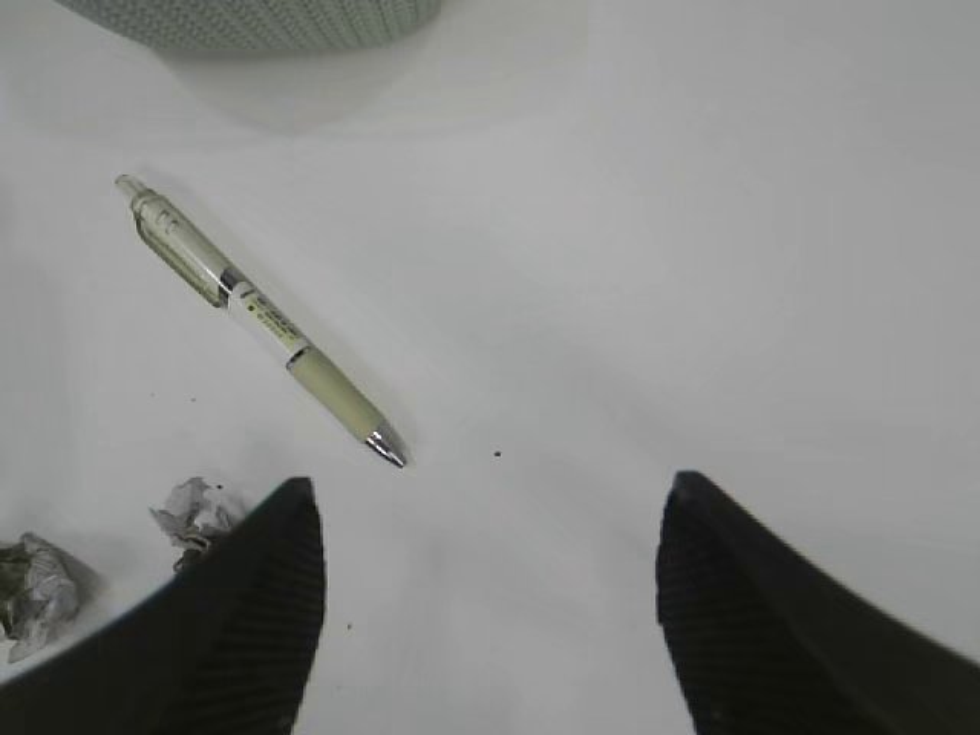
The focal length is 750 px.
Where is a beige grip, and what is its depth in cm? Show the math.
Position in the image: (314, 371)
Opposite edges: (300, 357), (375, 431)
Apparent span = √((375 − 300)² + (431 − 357)²) = 105 px
Physical span ≈ 3.7 cm
Distance = focal length × physical span / apparent span = 750 × 3.7 / 105 = 26.4 cm
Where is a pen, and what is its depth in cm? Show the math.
Position in the image: (172, 236)
Opposite edges: (116, 180), (402, 466)
Apparent span = √((402 − 116)² + (466 − 180)²) = 404 px
Physical span ≈ 15.0 cm
Distance = focal length × physical span / apparent span = 750 × 15.0 / 404 = 27.8 cm
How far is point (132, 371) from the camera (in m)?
0.278
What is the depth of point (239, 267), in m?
0.280
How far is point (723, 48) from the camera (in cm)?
28.0
